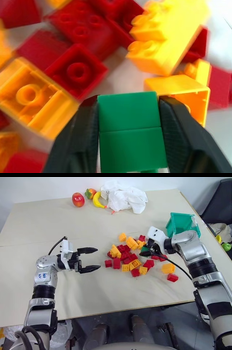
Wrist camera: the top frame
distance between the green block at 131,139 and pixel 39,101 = 5.8 cm.
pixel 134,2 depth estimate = 12.0 cm.
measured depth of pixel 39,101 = 9.6 cm.
